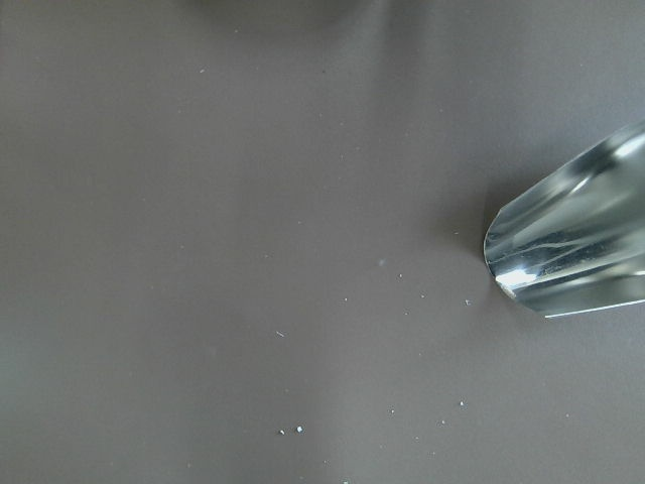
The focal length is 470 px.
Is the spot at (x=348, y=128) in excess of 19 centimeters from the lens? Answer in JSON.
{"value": true}

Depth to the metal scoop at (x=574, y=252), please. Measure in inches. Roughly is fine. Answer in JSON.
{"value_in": 10}

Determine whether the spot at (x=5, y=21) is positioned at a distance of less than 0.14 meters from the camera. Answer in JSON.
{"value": false}

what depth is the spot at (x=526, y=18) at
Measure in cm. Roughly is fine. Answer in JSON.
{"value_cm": 29}

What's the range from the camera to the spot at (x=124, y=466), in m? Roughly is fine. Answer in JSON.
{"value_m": 0.30}

